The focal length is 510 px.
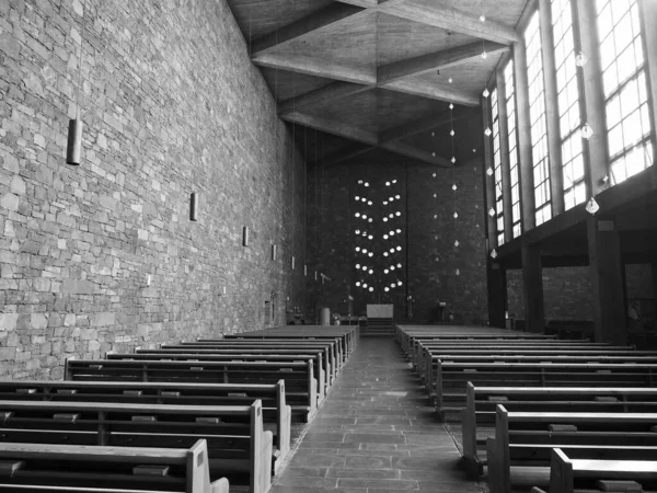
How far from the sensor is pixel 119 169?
6414 millimetres

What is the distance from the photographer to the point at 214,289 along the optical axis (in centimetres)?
1000

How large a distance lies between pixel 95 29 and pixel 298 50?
767cm

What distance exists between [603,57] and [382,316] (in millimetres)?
13096

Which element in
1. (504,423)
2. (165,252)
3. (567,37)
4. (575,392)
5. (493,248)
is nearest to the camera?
(504,423)

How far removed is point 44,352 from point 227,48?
8.18 meters

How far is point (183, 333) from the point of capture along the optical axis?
837cm

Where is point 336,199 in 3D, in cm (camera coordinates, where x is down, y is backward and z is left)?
(-203, -2212, -36)

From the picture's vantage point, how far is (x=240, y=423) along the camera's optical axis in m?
2.68

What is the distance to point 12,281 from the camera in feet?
14.7

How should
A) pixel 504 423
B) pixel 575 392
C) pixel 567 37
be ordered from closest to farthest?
pixel 504 423 < pixel 575 392 < pixel 567 37

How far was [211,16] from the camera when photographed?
10117mm

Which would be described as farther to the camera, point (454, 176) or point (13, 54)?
point (454, 176)

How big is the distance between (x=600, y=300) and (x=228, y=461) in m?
7.59

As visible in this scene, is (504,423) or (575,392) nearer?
(504,423)

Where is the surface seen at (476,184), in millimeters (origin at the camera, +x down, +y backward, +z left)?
(-2674, -21891, -6414)

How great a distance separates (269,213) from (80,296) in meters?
9.94

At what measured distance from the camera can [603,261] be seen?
27.2ft

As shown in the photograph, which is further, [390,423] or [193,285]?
[193,285]

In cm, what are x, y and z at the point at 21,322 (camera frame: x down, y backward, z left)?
(69, -457, 277)

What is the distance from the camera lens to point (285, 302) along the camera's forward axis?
17.3 metres

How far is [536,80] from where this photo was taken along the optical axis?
12039mm

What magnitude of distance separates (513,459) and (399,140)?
1840cm
